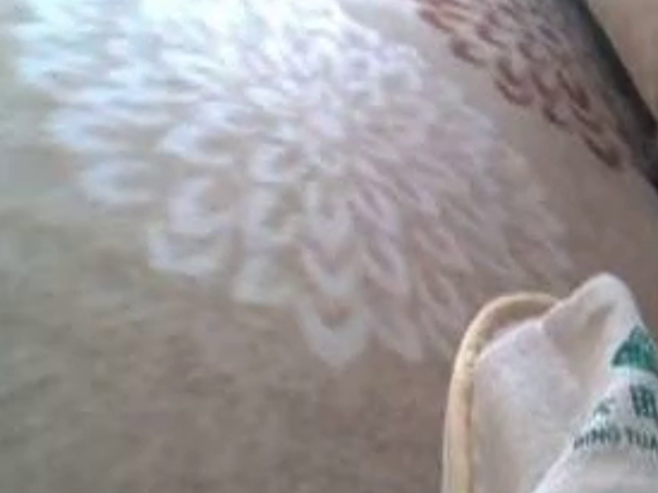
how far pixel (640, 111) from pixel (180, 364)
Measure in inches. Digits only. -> 30.7
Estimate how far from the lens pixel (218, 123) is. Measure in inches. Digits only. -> 22.5
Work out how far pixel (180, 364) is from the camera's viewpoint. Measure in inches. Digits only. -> 15.9
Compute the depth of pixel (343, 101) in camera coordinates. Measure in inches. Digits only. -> 26.4
